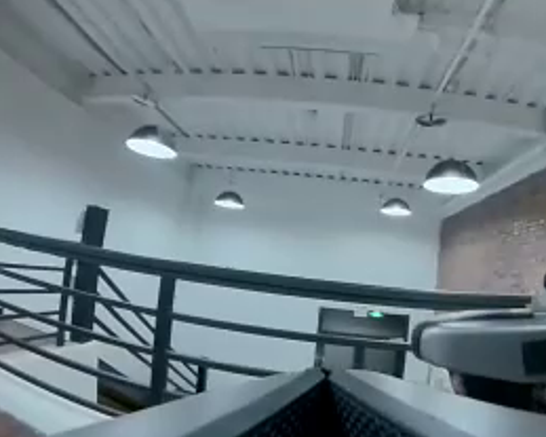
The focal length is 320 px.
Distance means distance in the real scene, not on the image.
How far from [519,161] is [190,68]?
3812 millimetres

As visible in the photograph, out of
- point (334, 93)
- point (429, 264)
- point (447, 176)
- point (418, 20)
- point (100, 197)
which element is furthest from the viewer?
point (429, 264)

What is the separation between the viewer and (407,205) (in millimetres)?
4921

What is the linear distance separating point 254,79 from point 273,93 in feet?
0.902

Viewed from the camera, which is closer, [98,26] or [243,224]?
[98,26]

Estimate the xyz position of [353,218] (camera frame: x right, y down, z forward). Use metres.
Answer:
(1.406, -0.002, 5.456)

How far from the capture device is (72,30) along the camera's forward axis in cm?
266.7

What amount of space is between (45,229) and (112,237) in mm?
1156

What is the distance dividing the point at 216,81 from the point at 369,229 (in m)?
3.576

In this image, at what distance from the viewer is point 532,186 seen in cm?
286.5

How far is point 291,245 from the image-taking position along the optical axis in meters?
5.518

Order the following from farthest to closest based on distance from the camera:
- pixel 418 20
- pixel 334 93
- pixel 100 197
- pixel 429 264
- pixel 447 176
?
pixel 429 264, pixel 100 197, pixel 334 93, pixel 447 176, pixel 418 20

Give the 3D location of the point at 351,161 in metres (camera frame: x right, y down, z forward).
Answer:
(1.188, -0.885, 4.730)

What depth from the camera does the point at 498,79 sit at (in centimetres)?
238.3

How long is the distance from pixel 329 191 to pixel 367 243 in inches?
45.78

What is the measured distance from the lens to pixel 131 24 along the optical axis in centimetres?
257.8

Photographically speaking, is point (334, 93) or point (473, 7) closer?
point (473, 7)

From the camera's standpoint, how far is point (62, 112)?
329.2 centimetres

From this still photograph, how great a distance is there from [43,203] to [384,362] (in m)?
5.834

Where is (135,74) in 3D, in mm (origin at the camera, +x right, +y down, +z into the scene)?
(-1576, -1611, 3354)

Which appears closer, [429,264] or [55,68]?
[55,68]

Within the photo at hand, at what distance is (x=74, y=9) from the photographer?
2.388 metres

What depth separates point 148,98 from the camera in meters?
2.979
